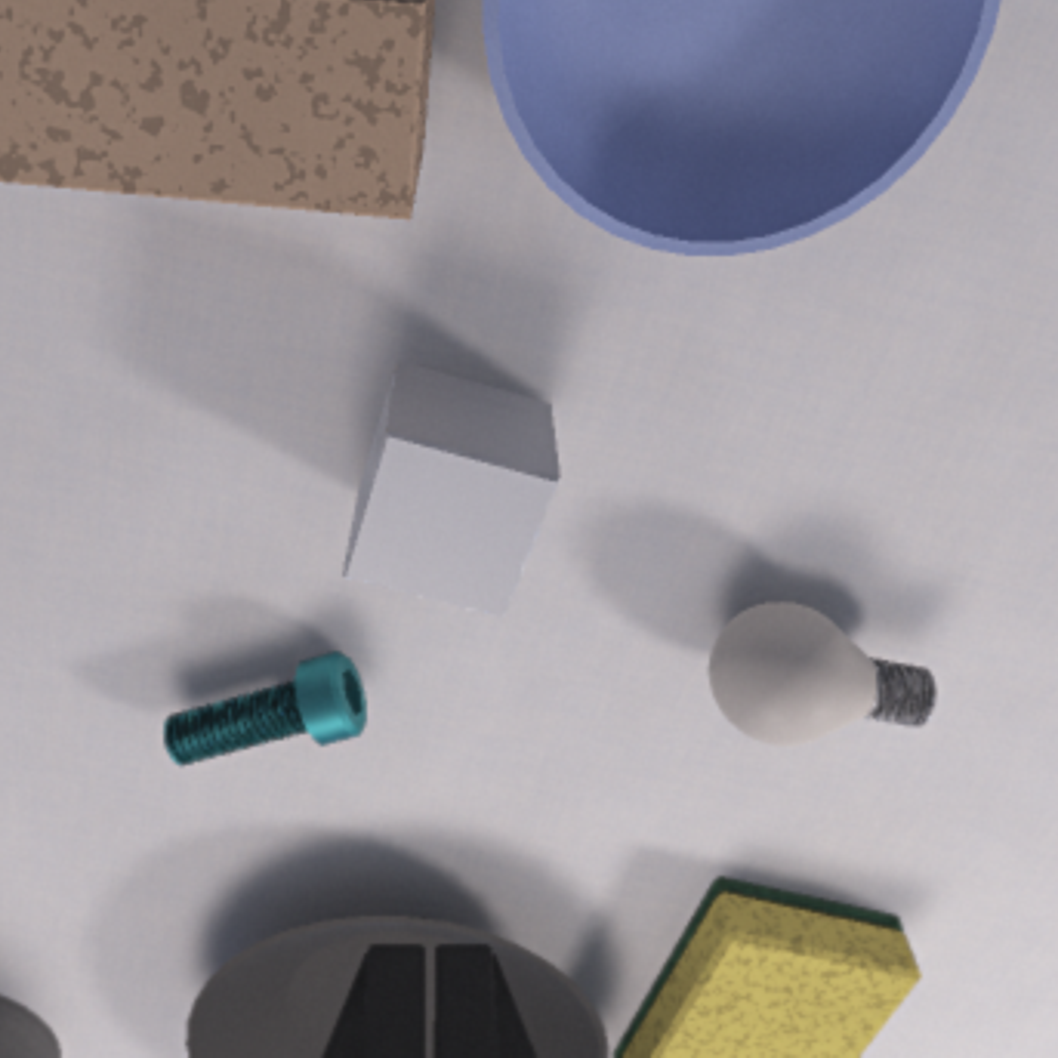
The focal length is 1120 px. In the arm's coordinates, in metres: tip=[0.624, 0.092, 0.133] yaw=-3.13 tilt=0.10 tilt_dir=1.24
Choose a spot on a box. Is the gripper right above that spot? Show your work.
Box: pixel (192, 72)
Spot straight below the gripper: (461, 275)
Error right in the image: about -0.045 m
Error up in the image: about 0.055 m
Image right, in the arm's axes = (cos(yaw), sin(yaw)) = (cos(-3.13), sin(-3.13)) = (-1.000, -0.012)
Image up, in the arm's axes = (-sin(yaw), cos(yaw)) = (0.012, -1.000)
Move = error right * image right + error up * image up = -0.045 * (-1.000, -0.012) + 0.055 * (0.012, -1.000) = (0.046, -0.054) m
Target = tip + move = (0.624, 0.092) + (0.046, -0.054) = (0.670, 0.038) m
Length of the move = sqrt(0.046^2 + (-0.054)^2) = 0.071 m
Lined up (within 0.02 m)? 0.071 >= 0.02, so no
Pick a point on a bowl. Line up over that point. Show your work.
Bowl: pixel (732, 78)
Spot straight below the gripper: (461, 275)
Error right in the image: about 0.057 m
Error up in the image: about 0.045 m
Image right, in the arm's axes = (cos(yaw), sin(yaw)) = (cos(-3.13), sin(-3.13)) = (-1.000, -0.012)
Image up, in the arm's axes = (-sin(yaw), cos(yaw)) = (0.012, -1.000)
Move = error right * image right + error up * image up = 0.057 * (-1.000, -0.012) + 0.045 * (0.012, -1.000) = (-0.056, -0.046) m
Target = tip + move = (0.624, 0.092) + (-0.056, -0.046) = (0.568, 0.046) m
Length of the move = sqrt((-0.056)^2 + (-0.046)^2) = 0.072 m
Lined up before the move (within 0.02 m)? 0.072 >= 0.02, so no
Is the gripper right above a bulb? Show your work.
Bulb: pixel (809, 677)
Spot straight below the gripper: (461, 275)
Error right in the image: about 0.089 m
Error up in the image: about -0.091 m
Image right, in the arm's axes = (cos(yaw), sin(yaw)) = (cos(-3.13), sin(-3.13)) = (-1.000, -0.012)
Image up, in the arm's axes = (-sin(yaw), cos(yaw)) = (0.012, -1.000)
Move = error right * image right + error up * image up = 0.089 * (-1.000, -0.012) + (-0.091) * (0.012, -1.000) = (-0.090, 0.090) m
Target = tip + move = (0.624, 0.092) + (-0.090, 0.090) = (0.534, 0.182) m
Length of the move = sqrt((-0.090)^2 + 0.090^2) = 0.127 m
Lined up (within 0.02 m)? 0.127 >= 0.02, so no
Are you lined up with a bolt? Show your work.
Bolt: pixel (276, 714)
Spot straight below the gripper: (461, 275)
Error right in the image: about -0.049 m
Error up in the image: about -0.122 m
Image right, in the arm's axes = (cos(yaw), sin(yaw)) = (cos(-3.13), sin(-3.13)) = (-1.000, -0.012)
Image up, in the arm's axes = (-sin(yaw), cos(yaw)) = (0.012, -1.000)
Move = error right * image right + error up * image up = -0.049 * (-1.000, -0.012) + (-0.122) * (0.012, -1.000) = (0.048, 0.123) m
Target = tip + move = (0.624, 0.092) + (0.048, 0.123) = (0.672, 0.215) m
Length of the move = sqrt(0.048^2 + 0.123^2) = 0.132 m
Lined up (within 0.02 m)? 0.132 >= 0.02, so no
